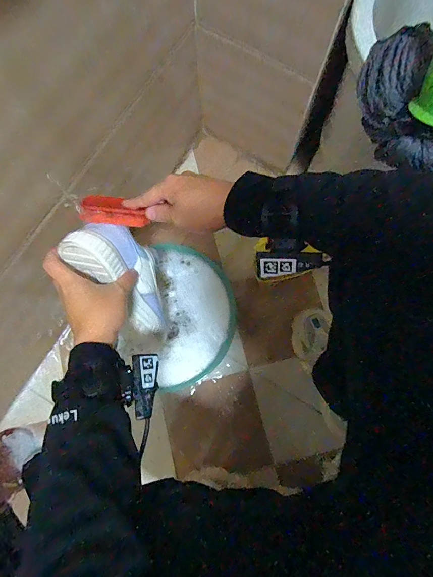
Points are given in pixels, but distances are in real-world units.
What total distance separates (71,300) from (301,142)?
2.010 ft

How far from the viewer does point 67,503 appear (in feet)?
0.95

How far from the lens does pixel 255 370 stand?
0.76m

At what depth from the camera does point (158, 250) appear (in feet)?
2.33

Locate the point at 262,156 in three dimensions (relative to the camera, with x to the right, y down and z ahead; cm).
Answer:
(12.1, -35.1, 84.7)

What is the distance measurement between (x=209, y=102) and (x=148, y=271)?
1.660 feet

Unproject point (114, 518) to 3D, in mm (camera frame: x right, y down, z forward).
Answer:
(-99, 224, 311)

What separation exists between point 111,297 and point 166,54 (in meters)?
0.47

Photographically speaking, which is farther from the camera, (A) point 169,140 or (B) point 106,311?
(A) point 169,140

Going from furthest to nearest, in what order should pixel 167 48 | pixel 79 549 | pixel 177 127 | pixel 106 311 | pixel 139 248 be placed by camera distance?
pixel 177 127 → pixel 167 48 → pixel 139 248 → pixel 106 311 → pixel 79 549

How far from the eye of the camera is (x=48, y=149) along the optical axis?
1.650 ft

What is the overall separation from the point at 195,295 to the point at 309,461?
435 mm

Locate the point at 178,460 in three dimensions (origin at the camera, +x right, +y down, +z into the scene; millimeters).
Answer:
(-84, 382, 709)

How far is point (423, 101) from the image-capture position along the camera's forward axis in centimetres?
33.6

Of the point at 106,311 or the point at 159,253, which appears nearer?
the point at 106,311

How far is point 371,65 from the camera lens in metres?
0.39

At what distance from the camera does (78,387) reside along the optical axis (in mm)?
341

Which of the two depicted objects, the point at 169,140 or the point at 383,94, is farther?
the point at 169,140

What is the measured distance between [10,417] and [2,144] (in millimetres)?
589

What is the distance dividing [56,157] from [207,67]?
1.231 ft

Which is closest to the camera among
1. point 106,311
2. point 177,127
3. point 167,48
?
point 106,311

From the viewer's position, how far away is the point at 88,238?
1.271ft

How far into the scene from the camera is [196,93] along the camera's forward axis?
2.428ft
